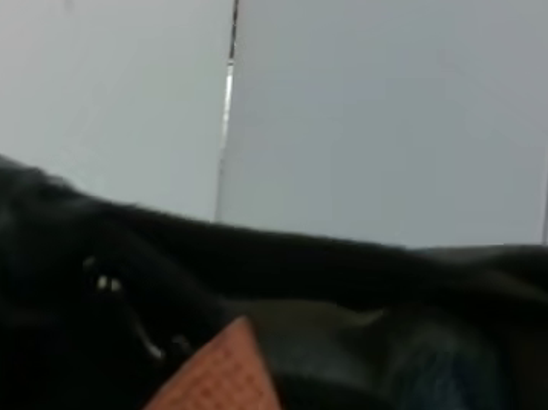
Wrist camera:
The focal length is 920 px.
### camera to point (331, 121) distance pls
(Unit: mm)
Around 741 mm

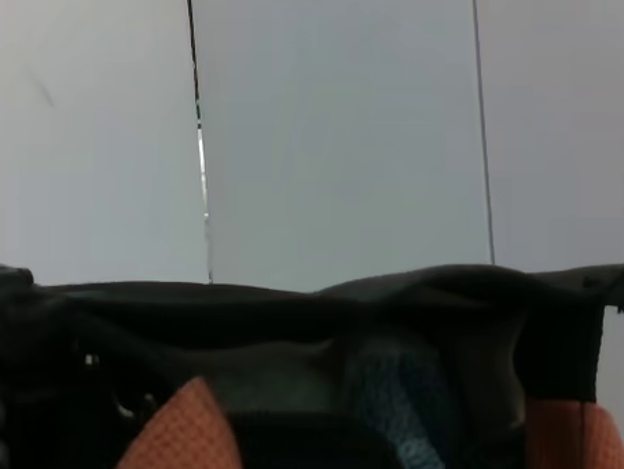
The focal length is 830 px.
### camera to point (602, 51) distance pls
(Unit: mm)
Around 510 mm

